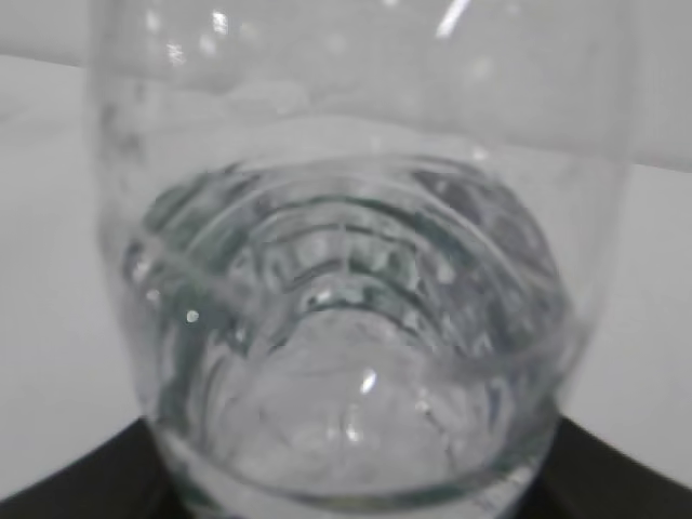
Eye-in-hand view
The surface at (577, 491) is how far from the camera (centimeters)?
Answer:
6.3 centimeters.
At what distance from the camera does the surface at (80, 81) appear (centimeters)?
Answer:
57.4 centimeters.
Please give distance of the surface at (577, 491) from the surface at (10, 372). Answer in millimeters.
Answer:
281 millimeters.
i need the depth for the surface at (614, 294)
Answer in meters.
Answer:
0.319 meters.
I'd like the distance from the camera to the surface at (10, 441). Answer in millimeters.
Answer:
233 millimeters.
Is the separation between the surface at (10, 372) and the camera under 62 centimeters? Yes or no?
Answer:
Yes.
